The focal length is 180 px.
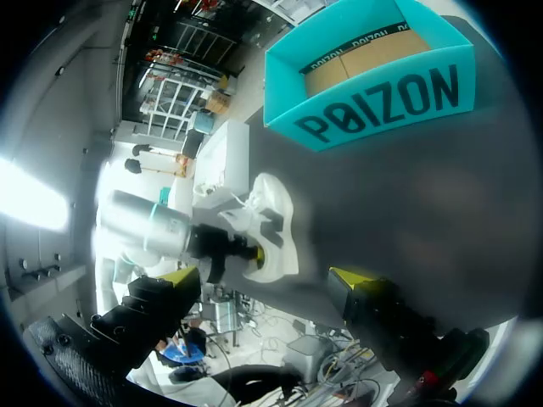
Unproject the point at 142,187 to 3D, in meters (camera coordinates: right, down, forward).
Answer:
(-3.091, -0.415, 3.694)

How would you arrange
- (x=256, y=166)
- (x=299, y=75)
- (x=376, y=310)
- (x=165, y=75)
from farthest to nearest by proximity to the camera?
(x=165, y=75) → (x=256, y=166) → (x=299, y=75) → (x=376, y=310)

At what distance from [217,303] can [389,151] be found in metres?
2.127

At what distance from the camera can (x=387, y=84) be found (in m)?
0.159

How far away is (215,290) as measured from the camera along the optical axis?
218.7cm

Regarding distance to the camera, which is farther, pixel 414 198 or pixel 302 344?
pixel 302 344

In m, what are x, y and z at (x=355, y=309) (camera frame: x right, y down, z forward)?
(0.043, 0.050, 0.068)

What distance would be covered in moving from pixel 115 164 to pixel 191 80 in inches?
115.23

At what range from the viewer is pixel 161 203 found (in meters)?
1.711

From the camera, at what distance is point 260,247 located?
0.412 m

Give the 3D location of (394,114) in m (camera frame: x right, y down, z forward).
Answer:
(0.217, -0.152, 0.217)

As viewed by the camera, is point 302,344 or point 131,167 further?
point 131,167

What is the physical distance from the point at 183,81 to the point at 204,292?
11.512ft

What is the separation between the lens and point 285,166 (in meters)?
0.494

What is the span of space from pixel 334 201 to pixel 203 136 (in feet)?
5.454

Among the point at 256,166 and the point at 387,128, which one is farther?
the point at 256,166

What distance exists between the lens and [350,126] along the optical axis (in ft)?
0.926

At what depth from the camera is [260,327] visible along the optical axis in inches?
63.88

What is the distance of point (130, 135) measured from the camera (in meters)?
3.606

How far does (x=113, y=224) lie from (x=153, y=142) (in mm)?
4988

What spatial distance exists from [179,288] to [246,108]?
8.950 feet

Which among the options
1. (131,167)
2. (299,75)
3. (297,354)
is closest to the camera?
(299,75)

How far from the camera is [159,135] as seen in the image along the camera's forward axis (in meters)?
4.122
